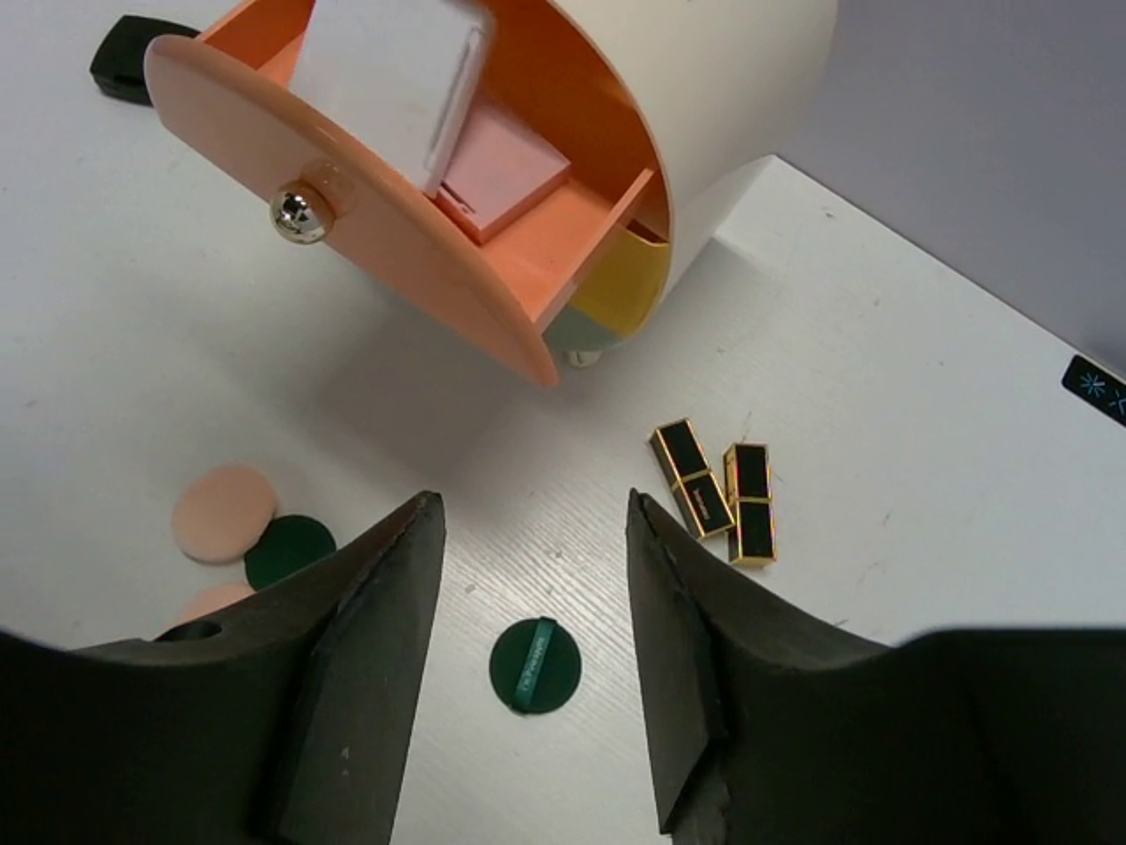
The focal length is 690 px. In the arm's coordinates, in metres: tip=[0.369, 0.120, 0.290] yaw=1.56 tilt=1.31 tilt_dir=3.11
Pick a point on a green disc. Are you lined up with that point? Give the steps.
Green disc: at (294, 541)
Spot straight below the gripper: (507, 652)
Error right in the picture ≈ -0.128 m
Error up in the picture ≈ 0.060 m
Picture right, in the arm's axes = (cos(yaw), sin(yaw)) = (cos(1.56), sin(1.56)) = (0.011, 1.000)
Picture up, in the arm's axes = (-sin(yaw), cos(yaw)) = (-1.000, 0.011)
Move = error right · picture right + error up · picture up = -0.128 · (0.011, 1.000) + 0.060 · (-1.000, 0.011) = (-0.061, -0.127) m
Goal = tip + move = (0.369, 0.120) + (-0.061, -0.127) = (0.308, -0.007) m
Distance to move = √((-0.061)² + (-0.127)²) = 0.141 m
Lined up (within 0.02 m)? 0.141 ≥ 0.02, so no
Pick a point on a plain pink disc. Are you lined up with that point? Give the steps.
Plain pink disc: at (224, 511)
Spot straight below the gripper: (507, 652)
Error right in the picture ≈ -0.170 m
Error up in the picture ≈ 0.075 m
Picture right, in the arm's axes = (cos(yaw), sin(yaw)) = (cos(1.56), sin(1.56)) = (0.011, 1.000)
Picture up, in the arm's axes = (-sin(yaw), cos(yaw)) = (-1.000, 0.011)
Move = error right · picture right + error up · picture up = -0.170 · (0.011, 1.000) + 0.075 · (-1.000, 0.011) = (-0.077, -0.169) m
Goal = tip + move = (0.369, 0.120) + (-0.077, -0.169) = (0.292, -0.049) m
Distance to move = √((-0.077)² + (-0.169)²) = 0.186 m
Lined up (within 0.02 m)? 0.186 ≥ 0.02, so no
